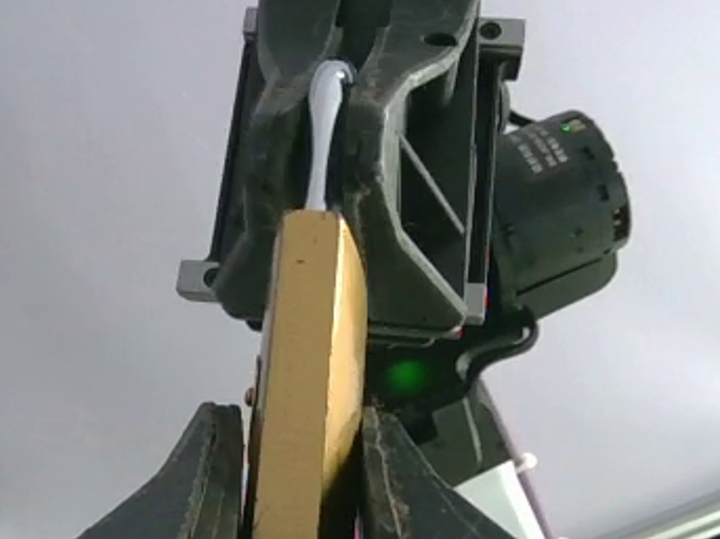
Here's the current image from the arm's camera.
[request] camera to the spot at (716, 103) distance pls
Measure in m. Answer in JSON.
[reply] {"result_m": 0.777}
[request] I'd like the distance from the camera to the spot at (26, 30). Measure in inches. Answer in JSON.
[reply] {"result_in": 25.8}
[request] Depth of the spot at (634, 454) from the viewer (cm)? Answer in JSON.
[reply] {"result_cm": 87.3}
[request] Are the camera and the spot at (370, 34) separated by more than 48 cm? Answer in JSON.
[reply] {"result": false}
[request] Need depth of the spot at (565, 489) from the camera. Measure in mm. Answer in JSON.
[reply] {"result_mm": 870}
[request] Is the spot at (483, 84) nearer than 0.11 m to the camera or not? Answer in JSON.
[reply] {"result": false}
